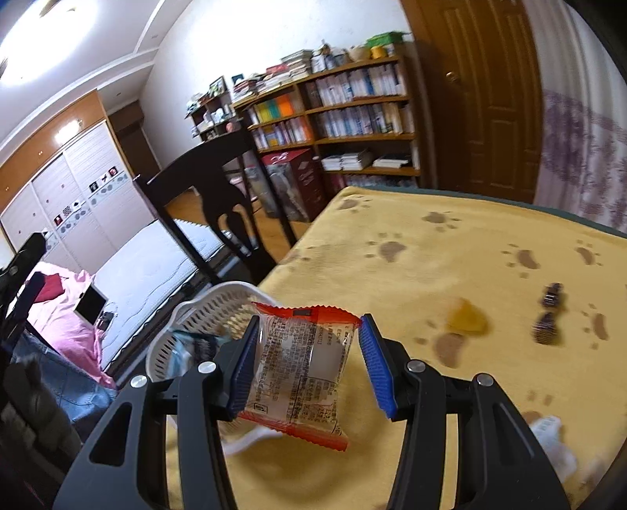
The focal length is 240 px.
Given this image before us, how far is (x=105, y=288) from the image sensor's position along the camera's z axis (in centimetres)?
140.4

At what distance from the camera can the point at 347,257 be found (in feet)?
1.184

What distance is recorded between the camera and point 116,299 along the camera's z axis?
121.6 cm

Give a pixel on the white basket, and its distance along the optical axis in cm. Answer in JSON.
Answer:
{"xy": [208, 314], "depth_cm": 26.7}

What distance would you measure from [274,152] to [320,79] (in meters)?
0.829

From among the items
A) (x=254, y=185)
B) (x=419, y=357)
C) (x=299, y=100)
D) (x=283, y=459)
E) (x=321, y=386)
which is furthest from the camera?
(x=254, y=185)

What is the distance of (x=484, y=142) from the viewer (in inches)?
44.78

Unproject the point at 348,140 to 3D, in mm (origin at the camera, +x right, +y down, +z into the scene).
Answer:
(256, -839, 1560)

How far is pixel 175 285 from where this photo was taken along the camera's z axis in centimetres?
111.2

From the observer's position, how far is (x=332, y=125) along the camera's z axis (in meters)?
1.590

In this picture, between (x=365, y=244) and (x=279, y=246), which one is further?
(x=279, y=246)

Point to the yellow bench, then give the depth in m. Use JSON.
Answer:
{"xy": [431, 255], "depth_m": 0.316}

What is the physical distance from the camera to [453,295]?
0.859 feet

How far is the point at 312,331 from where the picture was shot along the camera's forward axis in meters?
0.111

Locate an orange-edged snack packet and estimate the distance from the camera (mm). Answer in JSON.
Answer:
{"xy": [298, 373], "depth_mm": 97}

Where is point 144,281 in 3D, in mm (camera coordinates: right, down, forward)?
(-1054, 146, 1249)

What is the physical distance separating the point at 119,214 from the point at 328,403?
13.159ft

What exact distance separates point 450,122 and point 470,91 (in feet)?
0.914

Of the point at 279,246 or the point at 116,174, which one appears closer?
the point at 279,246

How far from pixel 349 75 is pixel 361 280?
5.046ft
